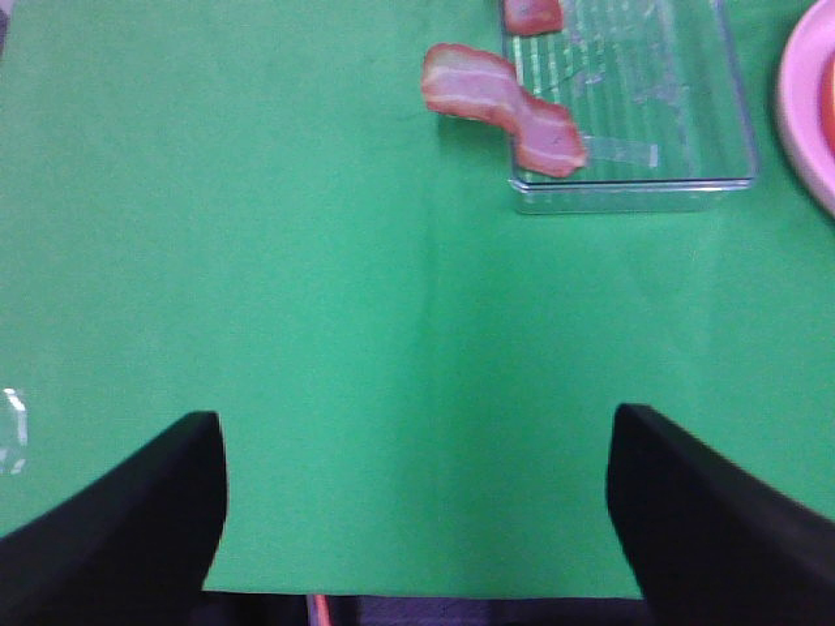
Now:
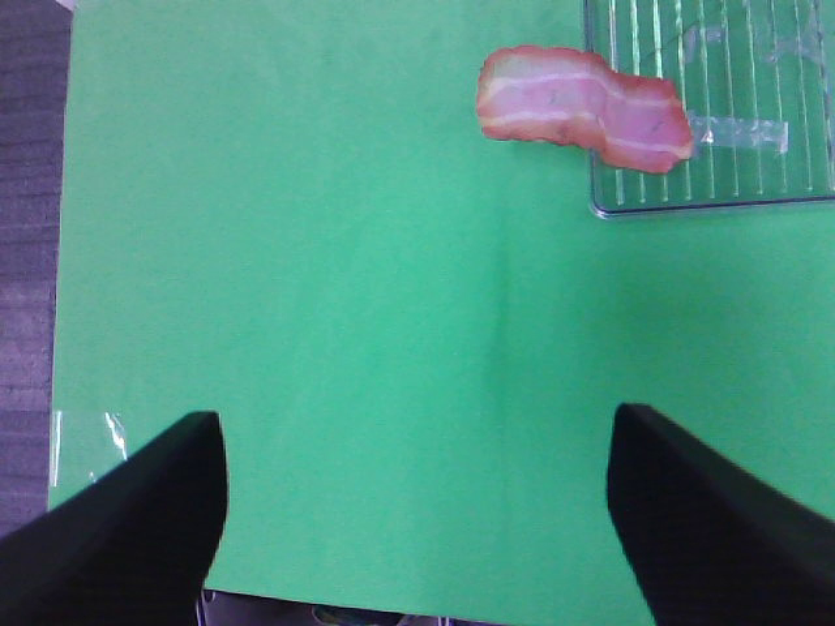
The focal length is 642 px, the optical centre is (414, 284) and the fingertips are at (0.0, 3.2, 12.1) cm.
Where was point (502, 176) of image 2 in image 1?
[429, 174]
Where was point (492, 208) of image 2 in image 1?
[419, 200]
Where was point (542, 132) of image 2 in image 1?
[474, 112]
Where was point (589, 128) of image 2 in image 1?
[510, 117]
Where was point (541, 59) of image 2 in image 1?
[471, 57]
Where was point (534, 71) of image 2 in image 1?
[466, 65]
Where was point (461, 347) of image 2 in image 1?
[389, 327]
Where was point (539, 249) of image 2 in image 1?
[462, 237]
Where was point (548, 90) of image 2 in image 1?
[478, 82]
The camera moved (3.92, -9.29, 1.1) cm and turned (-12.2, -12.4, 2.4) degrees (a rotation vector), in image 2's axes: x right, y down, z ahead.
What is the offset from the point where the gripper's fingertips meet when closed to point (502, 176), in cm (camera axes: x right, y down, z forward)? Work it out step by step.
Same point in image 1: (429, 174)
Lens distortion: small
Without the rotation = (429, 174) rotated by (12.2, 12.4, -2.4) degrees = (569, 16)
Disparity in y = 16 − 176 = -160 px
Pixels from centre = 16 − 284 = -268 px
Depth = (focal length × move down − pixels from centre × move ahead) ÷ disparity = (642 × (-9.29) − (-268) × 1.1) ÷ (-160) = (-5964.18 − (-294.8)) ÷ (-160) = -5669.38 ÷ (-160) = 35.4 cm
Right of the camera = (x − centre x) × depth ÷ focal length = (502 − 414) × 35.4 ÷ 642 = 4.9 cm
Down from the camera = (y − centre y) × depth ÷ focal length = (176 − 284) × 35.4 ÷ 642 = -6.0 cm
Offset = (right, down, depth) − fingertips = (4.9, -6.0, 35.4) − (0.0, 3.2, 12.1) = (4.9, -9.2, 23.3) cm
Would the fingertips close on that exact spot? no
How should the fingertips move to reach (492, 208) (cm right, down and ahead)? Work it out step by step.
Same point in image 1: (419, 200)
Lens distortion: small
Without the rotation = (419, 200) rotated by (12.2, 12.4, -2.4) degrees = (558, 47)
Disparity in y = 47 − 208 = -161 px
Pixels from centre = 47 − 284 = -237 px
Depth = (focal length × move down − pixels from centre × move ahead) ÷ disparity = (642 × (-9.29) − (-237) × 1.1) ÷ (-161) = (-5964.18 − (-260.7)) ÷ (-161) = -5703.48 ÷ (-161) = 35.4 cm
Right of the camera = (x − centre x) × depth ÷ focal length = (492 − 414) × 35.4 ÷ 642 = 4.3 cm
Down from the camera = (y − centre y) × depth ÷ focal length = (208 − 284) × 35.4 ÷ 642 = -4.2 cm
Offset = (right, down, depth) − fingertips = (4.3, -4.2, 35.4) − (0.0, 3.2, 12.1) = (4.3, -7.4, 23.3) cm
Would the fingertips close on that exact spot? no
